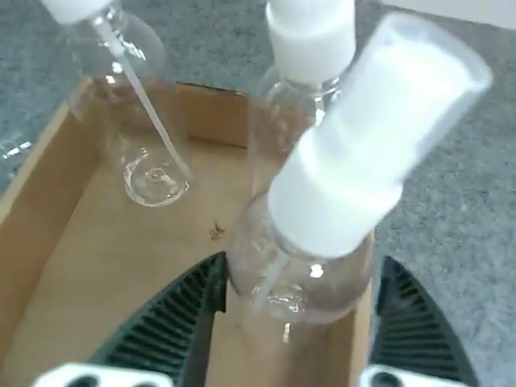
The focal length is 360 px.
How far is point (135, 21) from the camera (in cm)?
12.8
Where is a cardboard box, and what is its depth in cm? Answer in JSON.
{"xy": [86, 254], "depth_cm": 18.5}
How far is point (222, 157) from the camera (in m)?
0.22
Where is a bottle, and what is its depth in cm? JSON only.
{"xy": [117, 52], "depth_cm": 12.2}
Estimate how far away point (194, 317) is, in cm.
9.4
